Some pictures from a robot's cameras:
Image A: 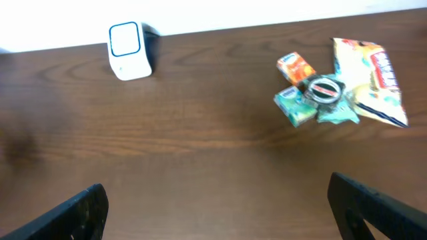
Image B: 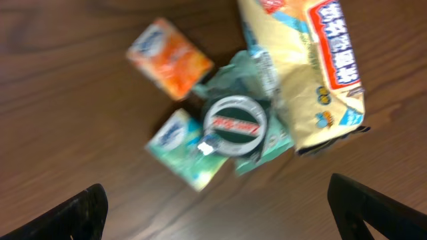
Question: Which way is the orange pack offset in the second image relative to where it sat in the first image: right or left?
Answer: Left.

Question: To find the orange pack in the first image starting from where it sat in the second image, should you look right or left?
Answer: Right.

